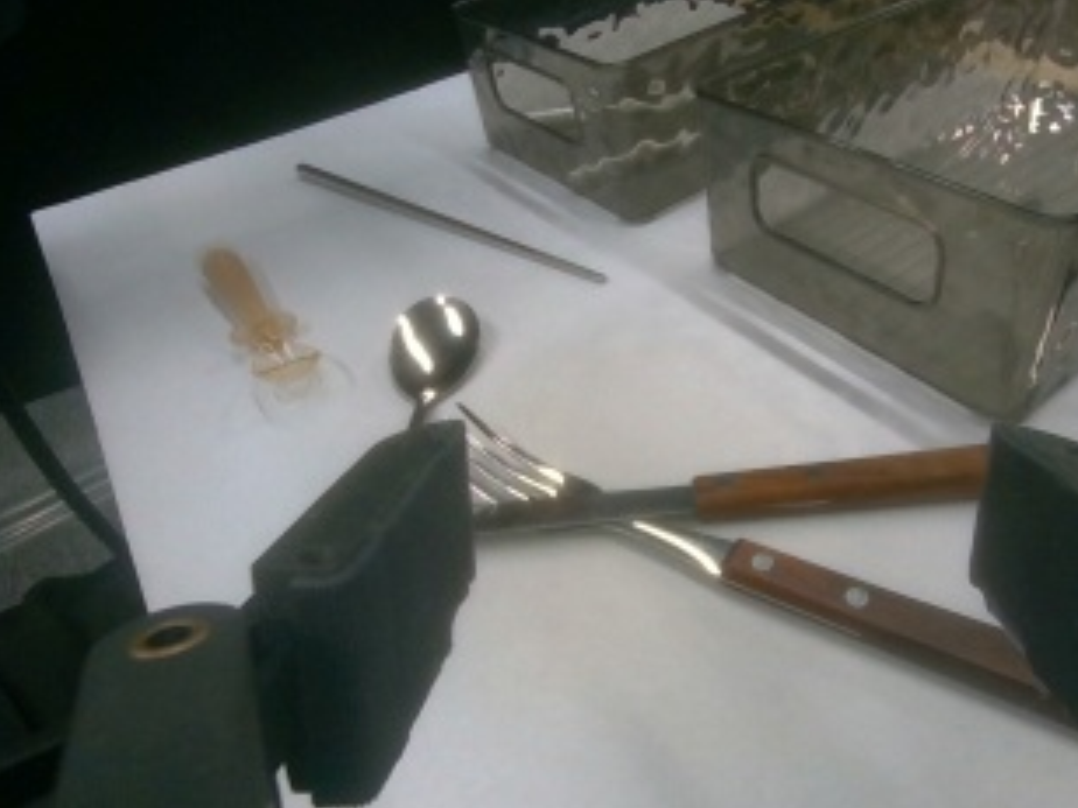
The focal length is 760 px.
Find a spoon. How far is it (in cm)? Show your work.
Location: (435, 337)
Edge pixels: (398, 383), (467, 308)
Size in the image = √((467 - 398)² + (383 - 308)²) = 102 px
Physical size ≈ 4.0 cm
Depth = focal length · physical size / size in the image = 760 · 4.0 / 102 = 29.8 cm
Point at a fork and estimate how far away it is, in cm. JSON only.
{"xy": [880, 617], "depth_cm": 19.2}
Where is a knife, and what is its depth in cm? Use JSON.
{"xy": [939, 473], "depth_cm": 22.4}
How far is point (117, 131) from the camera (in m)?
1.04
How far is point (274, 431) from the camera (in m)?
0.29
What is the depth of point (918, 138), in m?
0.39
